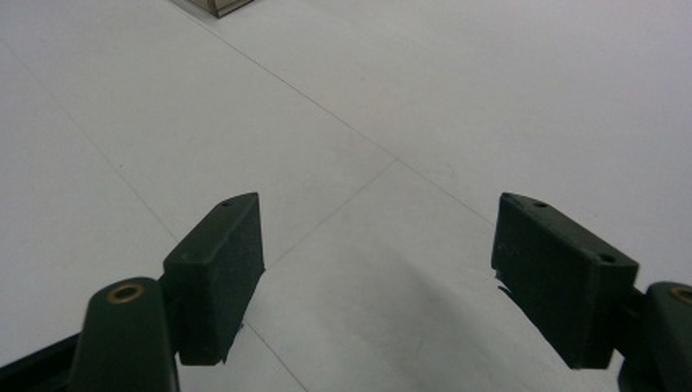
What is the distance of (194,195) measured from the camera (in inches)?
5.84

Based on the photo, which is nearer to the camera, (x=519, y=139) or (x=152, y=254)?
(x=152, y=254)

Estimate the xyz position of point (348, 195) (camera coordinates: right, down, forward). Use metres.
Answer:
(0.001, 0.000, 0.151)

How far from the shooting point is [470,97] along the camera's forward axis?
192mm

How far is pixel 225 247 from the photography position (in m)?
0.07

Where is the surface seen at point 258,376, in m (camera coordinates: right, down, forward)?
(-0.027, 0.056, 0.110)

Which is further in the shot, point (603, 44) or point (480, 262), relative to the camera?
point (603, 44)

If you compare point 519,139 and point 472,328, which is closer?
point 472,328

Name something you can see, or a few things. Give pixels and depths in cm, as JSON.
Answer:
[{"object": "smooth white table", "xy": [409, 98], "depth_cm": 18.9}]

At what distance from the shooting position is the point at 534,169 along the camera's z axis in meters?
0.16

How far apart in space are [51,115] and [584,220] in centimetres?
25.1

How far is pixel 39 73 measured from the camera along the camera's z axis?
0.19 metres

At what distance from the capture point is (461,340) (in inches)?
4.67

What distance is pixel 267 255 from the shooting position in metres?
0.13

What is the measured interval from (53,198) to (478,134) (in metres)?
0.19

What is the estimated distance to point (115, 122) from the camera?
0.17 metres

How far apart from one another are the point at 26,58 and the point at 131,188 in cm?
12.4

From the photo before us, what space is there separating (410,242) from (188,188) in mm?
95
